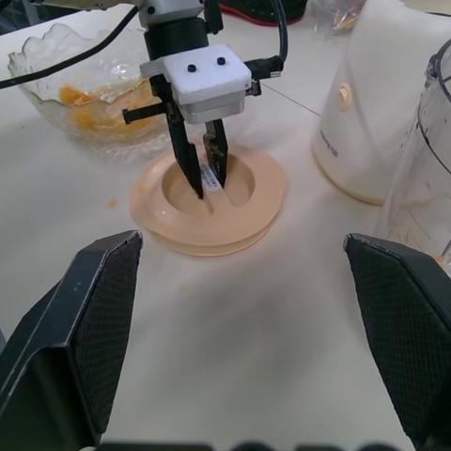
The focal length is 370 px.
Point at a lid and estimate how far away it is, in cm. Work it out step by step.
Location: (208, 206)
Edges: (131, 213), (285, 193)
Apparent size = √((285 - 131)² + (213 - 193)²) = 155 px
Physical size ≈ 13.5 cm
Depth = focal length · physical size / apparent size = 370 · 13.5 / 155 = 32.2 cm
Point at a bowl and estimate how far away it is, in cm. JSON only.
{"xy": [89, 88], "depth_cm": 44.7}
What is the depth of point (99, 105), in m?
0.355
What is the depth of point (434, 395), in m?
0.063
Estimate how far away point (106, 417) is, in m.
0.073
